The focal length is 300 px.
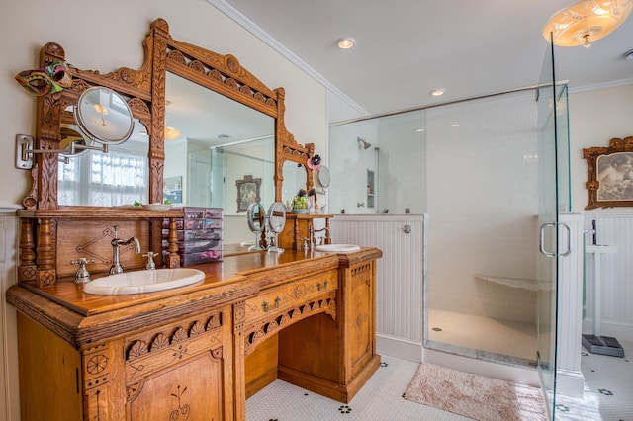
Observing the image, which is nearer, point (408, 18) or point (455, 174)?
point (408, 18)

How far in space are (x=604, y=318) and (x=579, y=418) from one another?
5.96ft

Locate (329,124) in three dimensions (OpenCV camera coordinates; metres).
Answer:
(0.14, -0.89, 3.11)

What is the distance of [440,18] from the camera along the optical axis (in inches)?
81.4

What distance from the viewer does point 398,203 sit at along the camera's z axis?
2.99 meters

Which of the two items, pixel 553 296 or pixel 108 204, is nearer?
pixel 108 204

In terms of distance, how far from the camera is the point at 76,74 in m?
1.24

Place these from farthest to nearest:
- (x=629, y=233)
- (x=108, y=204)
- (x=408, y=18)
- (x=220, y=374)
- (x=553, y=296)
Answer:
(x=629, y=233)
(x=408, y=18)
(x=553, y=296)
(x=108, y=204)
(x=220, y=374)

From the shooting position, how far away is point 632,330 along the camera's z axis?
2.83 metres

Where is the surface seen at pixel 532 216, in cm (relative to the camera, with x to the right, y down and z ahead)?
(226, 7, 315)

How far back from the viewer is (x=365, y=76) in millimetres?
2922

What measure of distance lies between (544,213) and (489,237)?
49.8 inches

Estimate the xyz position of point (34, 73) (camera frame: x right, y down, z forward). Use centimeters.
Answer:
(-100, -48, 106)

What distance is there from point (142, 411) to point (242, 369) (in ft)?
1.19

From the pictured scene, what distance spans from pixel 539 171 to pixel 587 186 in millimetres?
701

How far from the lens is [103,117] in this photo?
4.03ft

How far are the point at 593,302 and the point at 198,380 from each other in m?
3.36

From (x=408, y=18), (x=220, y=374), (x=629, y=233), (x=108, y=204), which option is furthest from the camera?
(x=629, y=233)

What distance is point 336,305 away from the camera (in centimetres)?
192

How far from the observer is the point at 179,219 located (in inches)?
57.1

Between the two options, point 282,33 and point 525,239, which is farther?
point 525,239

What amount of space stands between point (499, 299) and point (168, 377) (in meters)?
3.45

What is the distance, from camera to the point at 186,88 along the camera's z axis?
5.49 ft
